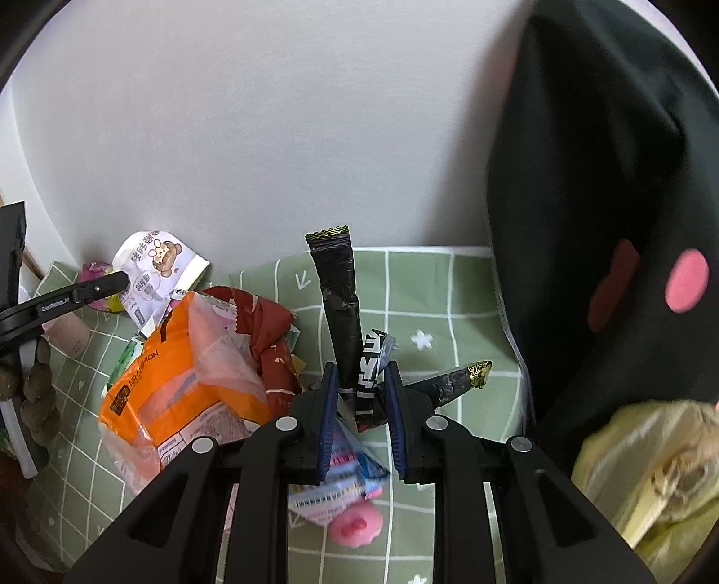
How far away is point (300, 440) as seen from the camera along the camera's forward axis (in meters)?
0.073

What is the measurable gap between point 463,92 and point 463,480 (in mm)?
185

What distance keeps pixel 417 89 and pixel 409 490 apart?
25.3 cm

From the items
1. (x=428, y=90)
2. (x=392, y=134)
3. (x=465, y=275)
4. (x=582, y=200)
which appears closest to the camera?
(x=582, y=200)

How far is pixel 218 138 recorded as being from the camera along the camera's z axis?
0.153 metres

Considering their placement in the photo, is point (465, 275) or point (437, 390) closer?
point (437, 390)

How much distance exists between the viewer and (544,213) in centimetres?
12.2

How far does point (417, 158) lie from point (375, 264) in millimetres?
83

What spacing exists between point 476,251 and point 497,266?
0.122ft

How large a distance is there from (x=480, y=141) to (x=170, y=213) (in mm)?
260

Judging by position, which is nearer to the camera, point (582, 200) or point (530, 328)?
point (582, 200)

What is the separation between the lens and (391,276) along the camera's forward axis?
0.204 metres

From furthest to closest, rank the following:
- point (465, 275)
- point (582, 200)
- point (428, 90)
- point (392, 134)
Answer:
point (465, 275) → point (392, 134) → point (428, 90) → point (582, 200)

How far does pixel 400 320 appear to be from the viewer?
0.643ft

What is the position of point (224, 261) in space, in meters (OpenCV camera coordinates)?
(-0.133, -0.040, 0.247)

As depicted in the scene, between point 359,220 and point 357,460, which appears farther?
point 359,220

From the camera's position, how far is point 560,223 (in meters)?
0.118

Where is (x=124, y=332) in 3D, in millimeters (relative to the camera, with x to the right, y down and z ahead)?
(-277, 36, 238)

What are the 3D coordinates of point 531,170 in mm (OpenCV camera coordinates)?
(91, -69, 115)

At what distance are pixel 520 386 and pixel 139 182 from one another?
1.151ft

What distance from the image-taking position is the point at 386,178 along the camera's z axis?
0.176 meters

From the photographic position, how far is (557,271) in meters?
0.131

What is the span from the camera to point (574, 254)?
0.120 m
